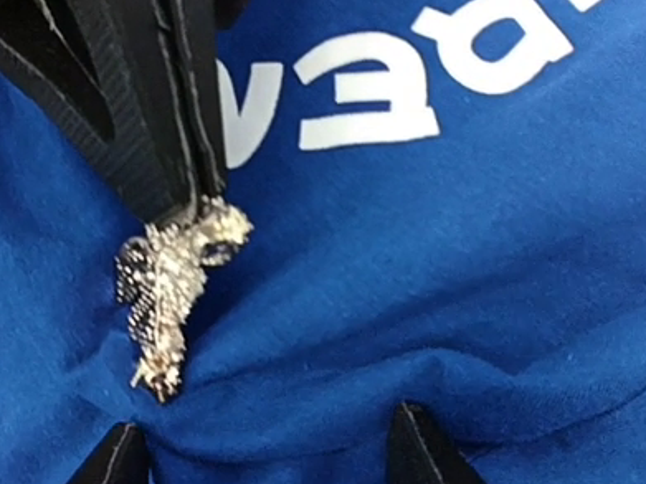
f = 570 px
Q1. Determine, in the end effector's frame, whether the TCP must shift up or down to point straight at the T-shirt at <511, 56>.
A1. Up

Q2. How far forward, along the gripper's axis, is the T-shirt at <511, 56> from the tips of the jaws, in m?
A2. 0.053 metres

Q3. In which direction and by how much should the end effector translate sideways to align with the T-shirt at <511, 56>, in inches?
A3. Right 2.2 inches

